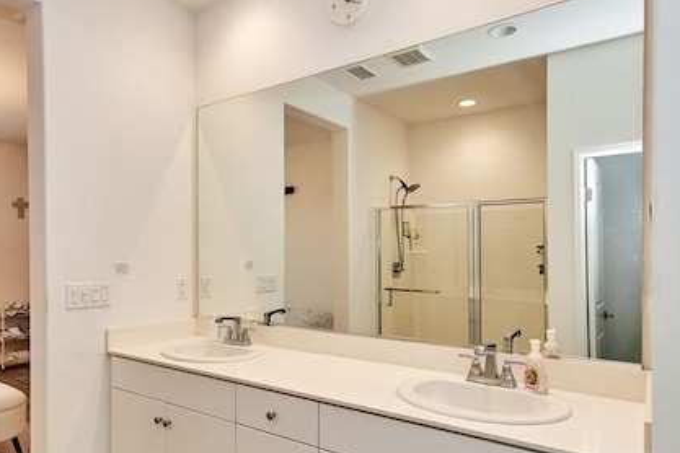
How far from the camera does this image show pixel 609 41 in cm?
163

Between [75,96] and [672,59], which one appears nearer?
[672,59]

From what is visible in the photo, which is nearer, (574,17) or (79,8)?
(574,17)

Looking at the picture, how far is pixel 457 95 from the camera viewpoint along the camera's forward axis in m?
1.93

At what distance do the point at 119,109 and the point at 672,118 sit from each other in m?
2.13

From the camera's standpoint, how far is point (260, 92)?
94.7 inches

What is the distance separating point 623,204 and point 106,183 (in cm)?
207

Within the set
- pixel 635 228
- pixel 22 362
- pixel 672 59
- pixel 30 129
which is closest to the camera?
pixel 672 59

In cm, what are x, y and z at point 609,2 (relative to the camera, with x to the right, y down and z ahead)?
(83, -69, 161)

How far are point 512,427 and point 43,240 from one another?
1.89m

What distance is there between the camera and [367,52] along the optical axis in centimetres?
205

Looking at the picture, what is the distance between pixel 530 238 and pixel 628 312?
38cm

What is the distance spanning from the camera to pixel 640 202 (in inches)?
61.5

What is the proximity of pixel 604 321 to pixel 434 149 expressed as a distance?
0.88 meters

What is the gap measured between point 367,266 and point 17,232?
5092 millimetres

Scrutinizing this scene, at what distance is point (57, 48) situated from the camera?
1.99m

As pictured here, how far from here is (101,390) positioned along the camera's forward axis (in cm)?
206

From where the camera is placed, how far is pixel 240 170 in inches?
101

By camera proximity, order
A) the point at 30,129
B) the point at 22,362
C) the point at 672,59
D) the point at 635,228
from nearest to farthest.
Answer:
1. the point at 672,59
2. the point at 635,228
3. the point at 30,129
4. the point at 22,362

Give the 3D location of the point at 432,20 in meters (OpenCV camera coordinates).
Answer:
(0.34, -0.77, 1.89)

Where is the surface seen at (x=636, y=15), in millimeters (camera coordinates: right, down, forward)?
(893, -631, 1571)

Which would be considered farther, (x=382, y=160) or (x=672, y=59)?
(x=382, y=160)

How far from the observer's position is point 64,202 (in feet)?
6.45
